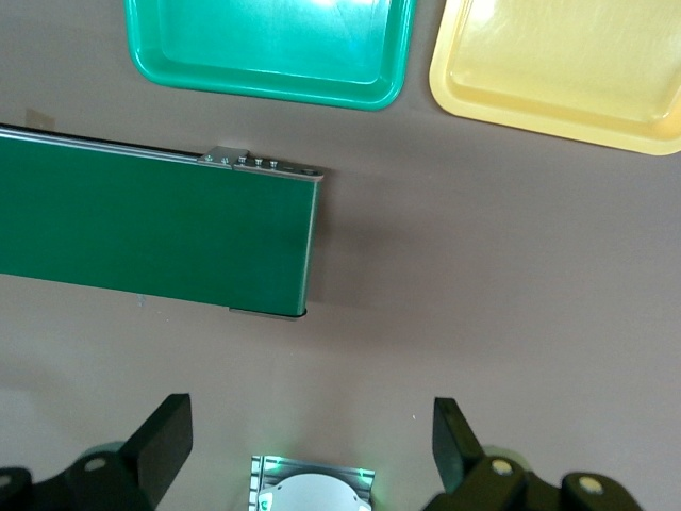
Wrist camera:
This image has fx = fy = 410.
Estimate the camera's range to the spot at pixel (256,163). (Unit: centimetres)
About 37.9 centimetres
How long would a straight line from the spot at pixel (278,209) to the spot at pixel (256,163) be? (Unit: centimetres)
About 4.6 centimetres
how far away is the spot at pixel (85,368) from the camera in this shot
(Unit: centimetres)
About 58.4 centimetres
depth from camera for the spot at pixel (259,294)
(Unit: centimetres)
About 43.1 centimetres
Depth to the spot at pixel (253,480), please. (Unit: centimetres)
About 68.3 centimetres
